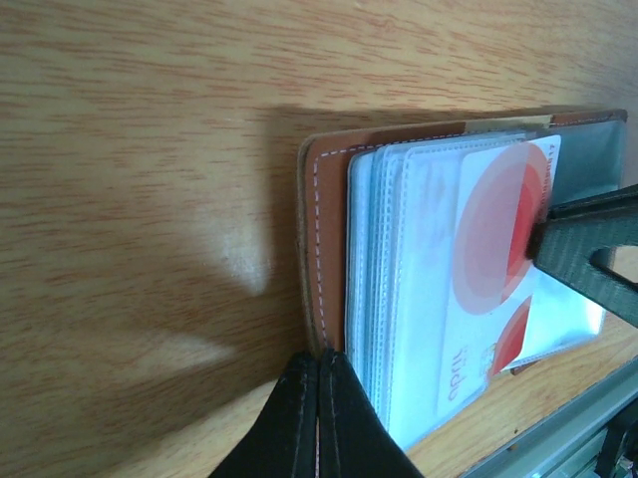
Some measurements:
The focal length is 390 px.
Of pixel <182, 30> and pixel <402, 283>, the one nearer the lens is pixel <182, 30>.
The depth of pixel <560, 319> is 156 mm.
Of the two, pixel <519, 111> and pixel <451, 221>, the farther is pixel <519, 111>.
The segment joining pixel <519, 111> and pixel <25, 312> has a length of 140 mm.
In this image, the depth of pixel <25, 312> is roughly 66 mm.
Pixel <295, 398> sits 70 mm from the camera.
